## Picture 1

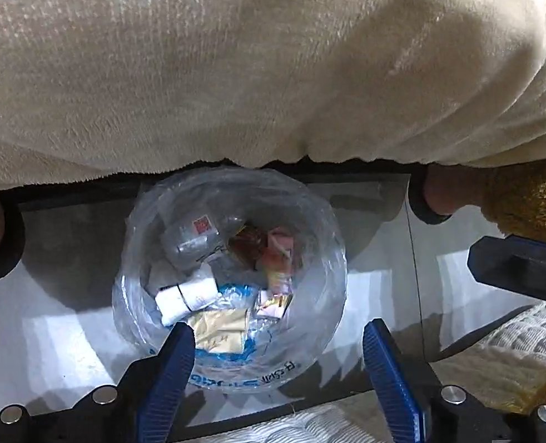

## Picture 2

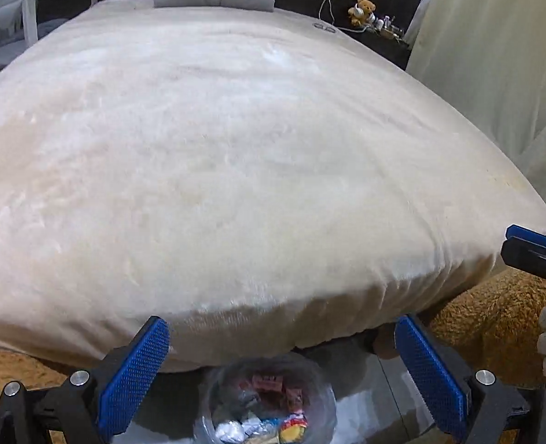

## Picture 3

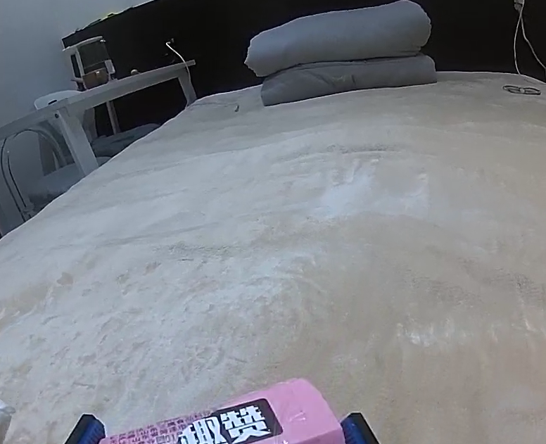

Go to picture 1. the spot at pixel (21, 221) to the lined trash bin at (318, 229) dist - 0.37 meters
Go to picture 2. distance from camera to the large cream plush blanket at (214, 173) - 0.27 meters
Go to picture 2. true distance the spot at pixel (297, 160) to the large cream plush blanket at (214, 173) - 0.10 meters
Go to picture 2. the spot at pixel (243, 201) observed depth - 0.26 meters
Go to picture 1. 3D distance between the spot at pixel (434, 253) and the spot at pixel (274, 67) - 0.62 meters
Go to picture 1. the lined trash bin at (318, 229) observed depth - 0.39 meters
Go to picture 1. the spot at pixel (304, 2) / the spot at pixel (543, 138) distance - 0.22 meters
